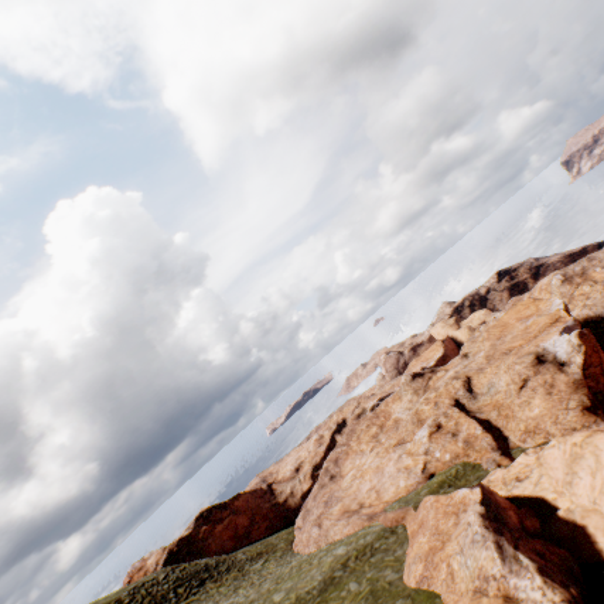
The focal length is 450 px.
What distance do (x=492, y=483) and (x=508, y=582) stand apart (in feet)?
41.0

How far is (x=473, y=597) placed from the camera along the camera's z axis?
686 inches

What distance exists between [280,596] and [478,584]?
1656 centimetres

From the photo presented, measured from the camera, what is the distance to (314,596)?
88.0ft

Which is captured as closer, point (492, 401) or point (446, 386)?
point (492, 401)

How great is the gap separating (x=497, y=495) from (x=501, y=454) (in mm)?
11135

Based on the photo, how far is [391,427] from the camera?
5905 centimetres

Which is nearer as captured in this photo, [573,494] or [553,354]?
[573,494]

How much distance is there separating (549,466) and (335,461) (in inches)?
1498

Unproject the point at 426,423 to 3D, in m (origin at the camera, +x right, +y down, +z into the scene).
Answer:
(11.90, 11.71, 43.90)

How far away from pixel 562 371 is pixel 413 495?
1520 cm

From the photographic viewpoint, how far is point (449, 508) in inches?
1016

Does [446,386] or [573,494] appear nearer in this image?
[573,494]

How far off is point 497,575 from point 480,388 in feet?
97.3

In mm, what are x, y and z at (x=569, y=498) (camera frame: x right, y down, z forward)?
(12686, 9369, 22006)

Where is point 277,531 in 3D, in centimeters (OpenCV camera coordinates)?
(-318, 3018, 6015)

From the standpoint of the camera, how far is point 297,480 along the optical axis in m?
73.1

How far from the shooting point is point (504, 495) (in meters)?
26.5

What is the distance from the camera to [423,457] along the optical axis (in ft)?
135

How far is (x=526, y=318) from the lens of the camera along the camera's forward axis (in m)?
52.5

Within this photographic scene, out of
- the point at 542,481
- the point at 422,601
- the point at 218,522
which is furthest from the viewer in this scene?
the point at 218,522

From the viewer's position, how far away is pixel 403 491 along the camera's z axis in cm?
3815

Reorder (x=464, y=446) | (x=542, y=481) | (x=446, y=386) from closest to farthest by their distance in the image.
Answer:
(x=542, y=481) < (x=464, y=446) < (x=446, y=386)
